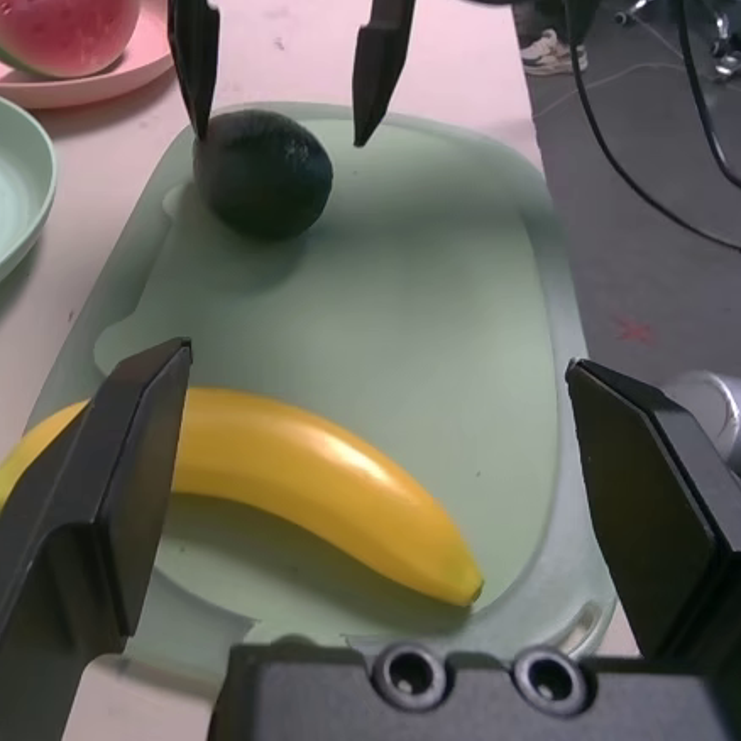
| required jaw opening for the avocado at [263, 173] | 6.0cm |
| Euclidean distance the banana at [259, 452] to the avocado at [263, 173] | 12.7cm |
| measured depth of the banana at [259, 452] | 19.5cm |
